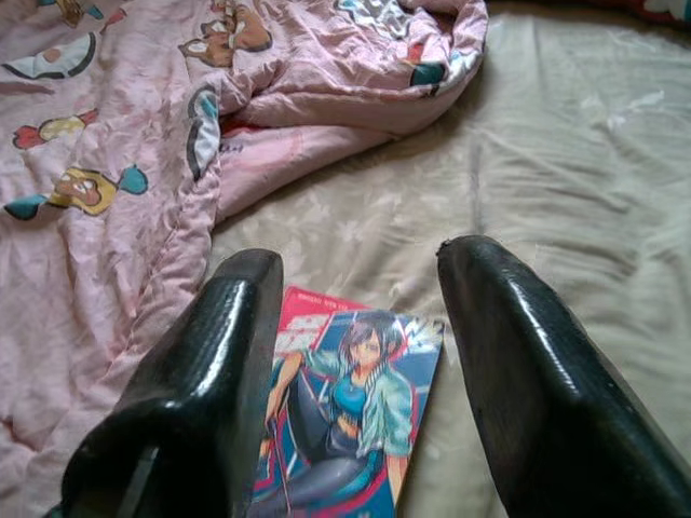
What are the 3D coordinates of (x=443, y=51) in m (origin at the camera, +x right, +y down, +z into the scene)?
(0.117, -0.241, 0.496)

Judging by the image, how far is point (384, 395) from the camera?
0.862 feet

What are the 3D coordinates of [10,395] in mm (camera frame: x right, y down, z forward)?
(-207, 85, 265)

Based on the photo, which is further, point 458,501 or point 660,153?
point 660,153

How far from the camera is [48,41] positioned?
607mm

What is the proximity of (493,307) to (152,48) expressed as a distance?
0.670 metres

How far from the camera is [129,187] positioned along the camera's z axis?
0.373 meters

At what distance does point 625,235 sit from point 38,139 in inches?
23.28

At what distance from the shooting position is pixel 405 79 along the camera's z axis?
17.49 inches

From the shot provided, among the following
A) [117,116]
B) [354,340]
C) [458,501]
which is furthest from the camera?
[117,116]

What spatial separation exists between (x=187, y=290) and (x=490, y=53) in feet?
1.651

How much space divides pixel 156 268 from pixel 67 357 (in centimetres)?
8.2

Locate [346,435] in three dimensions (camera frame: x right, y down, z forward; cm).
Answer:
(0.2, 10.3, 24.7)

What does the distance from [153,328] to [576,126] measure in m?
0.457

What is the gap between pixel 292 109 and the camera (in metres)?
0.446

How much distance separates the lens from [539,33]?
1.967 feet

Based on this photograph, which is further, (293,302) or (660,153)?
(660,153)

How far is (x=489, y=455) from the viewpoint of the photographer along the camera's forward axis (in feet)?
0.251

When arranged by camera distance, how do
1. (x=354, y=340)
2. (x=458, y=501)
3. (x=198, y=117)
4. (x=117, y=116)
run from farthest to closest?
(x=117, y=116), (x=198, y=117), (x=354, y=340), (x=458, y=501)

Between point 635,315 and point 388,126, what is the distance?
0.277 meters

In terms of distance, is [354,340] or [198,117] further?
[198,117]

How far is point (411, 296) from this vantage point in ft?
1.051

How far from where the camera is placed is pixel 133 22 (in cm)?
62.1
